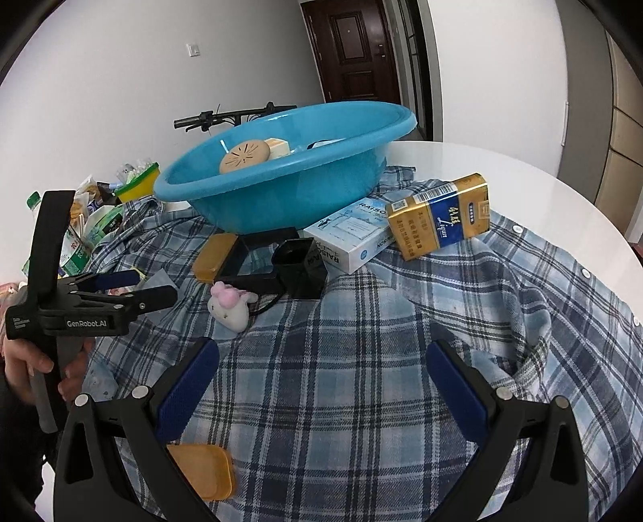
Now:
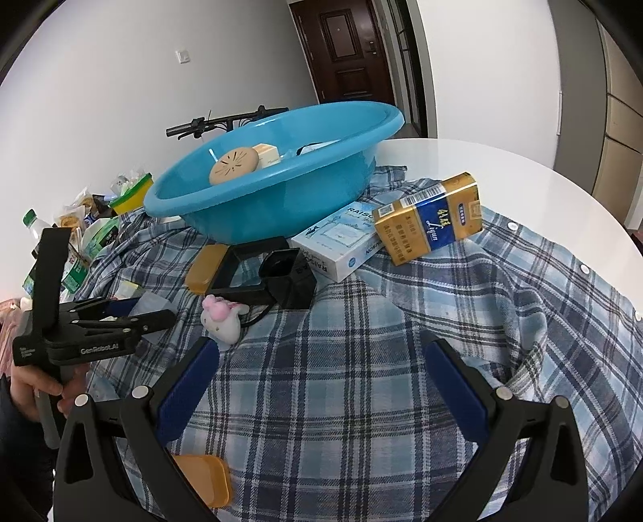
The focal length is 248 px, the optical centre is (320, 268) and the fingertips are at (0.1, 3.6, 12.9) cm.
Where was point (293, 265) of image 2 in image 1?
[306, 254]
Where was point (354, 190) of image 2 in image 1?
[365, 186]
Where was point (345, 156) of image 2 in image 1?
[357, 152]
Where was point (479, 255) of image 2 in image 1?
[486, 253]
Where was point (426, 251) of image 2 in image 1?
[435, 248]
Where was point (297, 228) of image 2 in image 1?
[308, 220]
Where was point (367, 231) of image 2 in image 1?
[379, 226]
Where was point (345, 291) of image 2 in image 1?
[356, 283]
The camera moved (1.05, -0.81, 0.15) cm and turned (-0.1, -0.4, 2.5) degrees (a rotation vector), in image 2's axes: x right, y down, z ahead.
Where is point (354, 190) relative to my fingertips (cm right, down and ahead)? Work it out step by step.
Match in image 1: (365, 186)
Lens distortion: small
Without the rotation = (365, 186) rotated by (0.1, 0.4, -2.5) degrees = (363, 183)
Disparity in x = 363 − 354 = 9 px, too small to triangulate
Estimated depth ≈ 24.4 cm
Right of the camera ≈ 3.6 cm
Down from the camera ≈ -8.1 cm
From the fingertips = (right, down, depth) − fingertips = (3.6, -8.1, 24.4) − (0.1, 3.6, 12.9) = (3.5, -11.7, 11.5) cm
Would the fingertips close on that exact spot? no
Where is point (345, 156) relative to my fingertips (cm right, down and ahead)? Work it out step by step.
Match in image 1: (357, 152)
Lens distortion: small
Without the rotation = (357, 152) rotated by (0.1, 0.4, -2.5) degrees = (354, 150)
Disparity in x = 354 − 345 = 9 px, too small to triangulate
Estimated depth ≈ 16.8 cm
Right of the camera ≈ 1.9 cm
Down from the camera ≈ -8.2 cm
From the fingertips = (right, down, depth) − fingertips = (1.9, -8.2, 16.8) − (0.1, 3.6, 12.9) = (1.8, -11.8, 3.9) cm
Would the fingertips close on that exact spot? no
